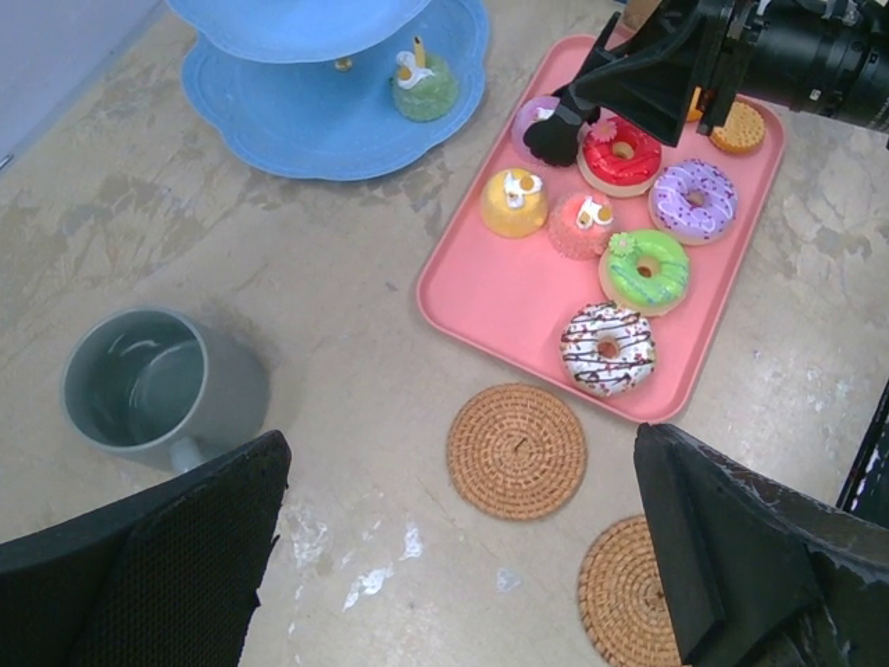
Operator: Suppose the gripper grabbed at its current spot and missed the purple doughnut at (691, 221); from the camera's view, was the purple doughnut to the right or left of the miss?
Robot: right
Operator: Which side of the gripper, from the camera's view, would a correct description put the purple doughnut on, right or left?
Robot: right
